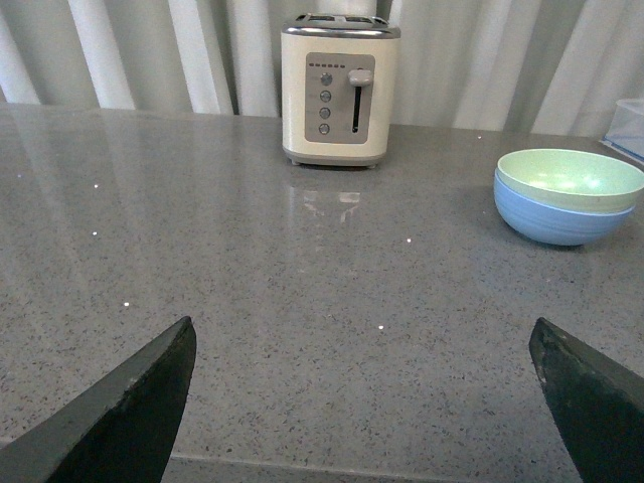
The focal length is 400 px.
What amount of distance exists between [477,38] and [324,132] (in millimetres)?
375

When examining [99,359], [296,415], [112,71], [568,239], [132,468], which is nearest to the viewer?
[132,468]

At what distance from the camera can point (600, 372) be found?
7.8cm

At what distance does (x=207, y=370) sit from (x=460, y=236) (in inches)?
11.48

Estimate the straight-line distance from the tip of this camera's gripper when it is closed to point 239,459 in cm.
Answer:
16.0

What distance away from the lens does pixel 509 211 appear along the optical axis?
1.361 ft

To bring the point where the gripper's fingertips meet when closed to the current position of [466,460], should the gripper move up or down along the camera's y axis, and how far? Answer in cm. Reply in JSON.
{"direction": "down", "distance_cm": 9.8}

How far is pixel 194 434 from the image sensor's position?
230mm

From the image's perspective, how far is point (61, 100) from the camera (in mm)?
819

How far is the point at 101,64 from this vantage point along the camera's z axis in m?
0.755

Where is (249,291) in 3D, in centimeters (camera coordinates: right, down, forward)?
(-6.1, 3.7, 34.0)

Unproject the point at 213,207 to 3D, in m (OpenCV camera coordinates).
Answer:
(-0.125, -0.046, 0.467)

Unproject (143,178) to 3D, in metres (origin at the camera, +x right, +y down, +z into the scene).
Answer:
(-0.237, -0.092, 0.531)

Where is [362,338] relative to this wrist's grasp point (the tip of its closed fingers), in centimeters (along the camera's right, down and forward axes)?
(2.2, 4.6, 19.6)

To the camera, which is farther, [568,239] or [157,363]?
[568,239]

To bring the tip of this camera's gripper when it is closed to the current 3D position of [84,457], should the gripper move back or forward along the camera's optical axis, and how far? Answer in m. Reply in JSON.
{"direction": "back", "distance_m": 0.041}

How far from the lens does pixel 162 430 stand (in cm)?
8.3

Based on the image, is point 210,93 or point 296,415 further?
point 210,93

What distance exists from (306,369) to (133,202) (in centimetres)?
32.0

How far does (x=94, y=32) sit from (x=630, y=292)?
89.4 cm

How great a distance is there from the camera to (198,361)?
0.274m

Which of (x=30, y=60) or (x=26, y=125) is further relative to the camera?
(x=30, y=60)

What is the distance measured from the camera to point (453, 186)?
1.776ft

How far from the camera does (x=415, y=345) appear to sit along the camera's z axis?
29.4 cm

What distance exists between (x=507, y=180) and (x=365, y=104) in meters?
0.203

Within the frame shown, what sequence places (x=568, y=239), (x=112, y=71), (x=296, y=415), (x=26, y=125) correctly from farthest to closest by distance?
(x=112, y=71), (x=26, y=125), (x=568, y=239), (x=296, y=415)

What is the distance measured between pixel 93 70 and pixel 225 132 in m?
0.308
